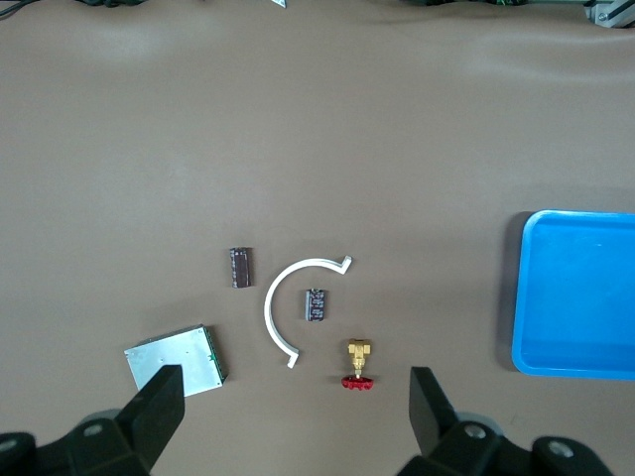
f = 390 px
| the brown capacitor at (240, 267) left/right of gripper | Left. |
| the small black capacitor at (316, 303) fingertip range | 44.0 centimeters. |
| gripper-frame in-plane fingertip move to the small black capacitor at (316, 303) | Right: 0.2 centimeters and down: 7.3 centimeters. |
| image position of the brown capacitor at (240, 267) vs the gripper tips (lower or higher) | Higher. |
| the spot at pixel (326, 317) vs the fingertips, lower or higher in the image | Higher. |
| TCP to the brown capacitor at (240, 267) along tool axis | 43.4 centimeters. |
